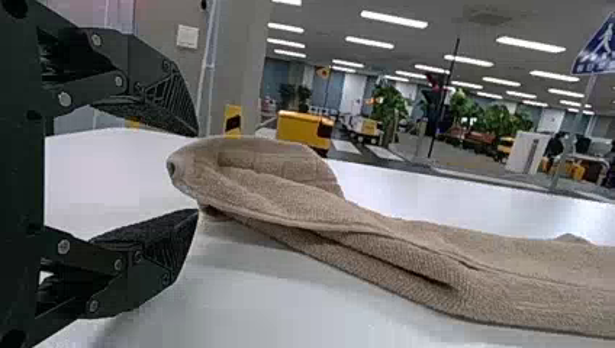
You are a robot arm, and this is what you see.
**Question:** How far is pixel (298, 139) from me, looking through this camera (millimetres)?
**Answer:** Estimated at 4071 mm.

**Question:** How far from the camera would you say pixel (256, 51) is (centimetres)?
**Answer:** It's 225.1 cm away.

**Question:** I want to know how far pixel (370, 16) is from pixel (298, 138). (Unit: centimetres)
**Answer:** approx 338.7 cm

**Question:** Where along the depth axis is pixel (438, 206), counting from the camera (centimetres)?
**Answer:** Close to 44.6 cm.

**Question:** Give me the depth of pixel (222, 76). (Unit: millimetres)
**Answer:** Around 1947 mm.

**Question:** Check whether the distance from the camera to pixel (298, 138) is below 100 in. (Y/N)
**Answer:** N

